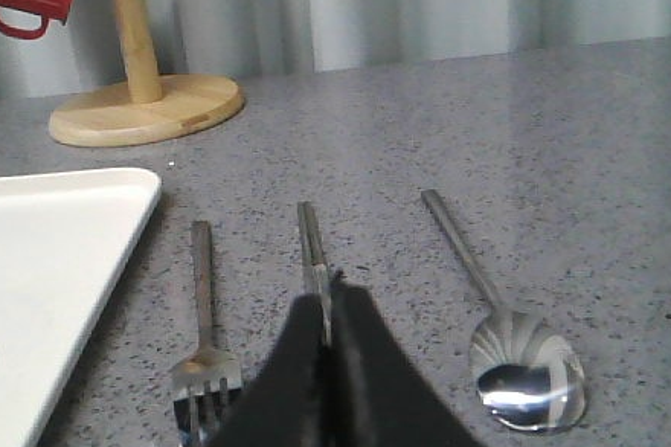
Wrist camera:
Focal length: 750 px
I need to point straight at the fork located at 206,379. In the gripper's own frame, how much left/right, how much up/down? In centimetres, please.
The in-plane displacement from the gripper axis to the fork located at 206,379 amounts to 4.2 centimetres to the left and 9.3 centimetres down.
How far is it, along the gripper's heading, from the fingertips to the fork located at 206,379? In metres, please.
For the fingertips to be even with the fork located at 206,379, the arm must advance 0.112 metres.
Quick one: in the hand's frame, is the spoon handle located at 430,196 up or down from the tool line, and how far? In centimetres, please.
The up/down move of the end effector in its own frame that lines it up with the spoon handle located at 430,196 is 9.7 centimetres down.
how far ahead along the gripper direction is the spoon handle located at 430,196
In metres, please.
The approach-axis offset between the TCP and the spoon handle located at 430,196 is 0.266 metres.
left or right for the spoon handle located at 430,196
To bring the tool in line with the spoon handle located at 430,196, nudge it right.
